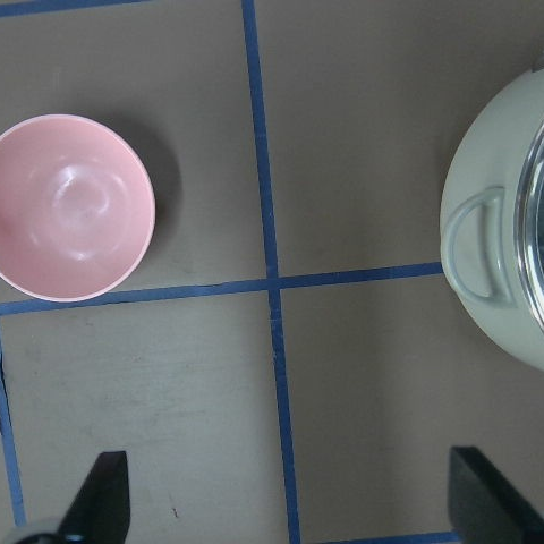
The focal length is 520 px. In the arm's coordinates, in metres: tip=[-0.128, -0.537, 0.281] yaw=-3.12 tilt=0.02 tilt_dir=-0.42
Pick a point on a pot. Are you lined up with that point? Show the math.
Pot: pixel (520, 214)
Going straight down, the gripper lands at: (265, 310)
Error right in the image ≈ 0.142 m
Error up in the image ≈ 0.076 m
Image right, in the arm's axes = (cos(yaw), sin(yaw)) = (cos(-3.12), sin(-3.12)) = (-1.000, -0.022)
Image up, in the arm's axes = (-sin(yaw), cos(yaw)) = (0.022, -1.000)
Move = error right * image right + error up * image up = 0.142 * (-1.000, -0.022) + 0.076 * (0.022, -1.000) = (-0.140, -0.079) m
Target = tip + move = (-0.128, -0.537) + (-0.140, -0.079) = (-0.268, -0.616) m
Length of the move = sqrt((-0.140)^2 + (-0.079)^2) = 0.161 m
Lined up (within 0.02 m)? 0.161 >= 0.02, so no
